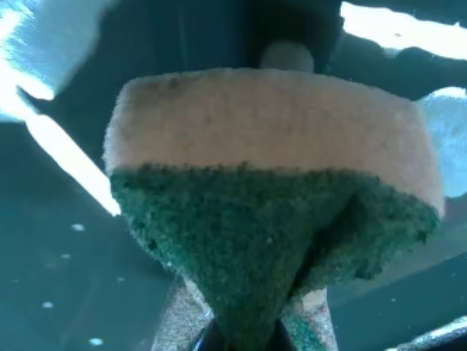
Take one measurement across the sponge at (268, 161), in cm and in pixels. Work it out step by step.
Actual size ≈ 4.2 cm
Edge pixels: (207, 71), (348, 279)
Apparent size = sqrt((348 - 207)^2 + (279 - 71)^2) = 251 px
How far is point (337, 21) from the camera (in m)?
0.110
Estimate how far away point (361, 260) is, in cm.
7.6
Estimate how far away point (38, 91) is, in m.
0.120
